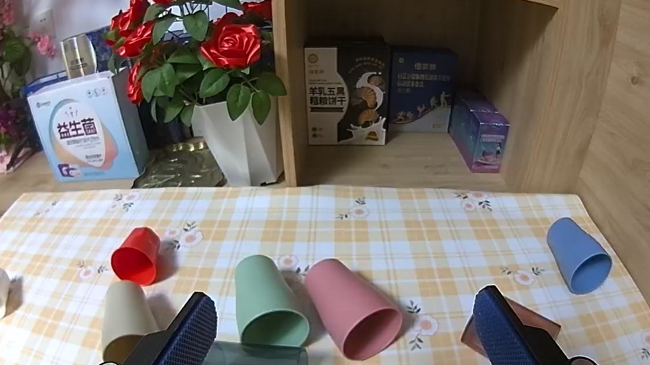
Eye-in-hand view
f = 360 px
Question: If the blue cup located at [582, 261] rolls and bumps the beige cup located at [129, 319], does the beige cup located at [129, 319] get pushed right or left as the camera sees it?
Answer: Left.

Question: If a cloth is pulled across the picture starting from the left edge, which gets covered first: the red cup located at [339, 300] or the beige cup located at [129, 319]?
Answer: The beige cup.

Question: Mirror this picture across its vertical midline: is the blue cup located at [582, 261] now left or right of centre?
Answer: Left.

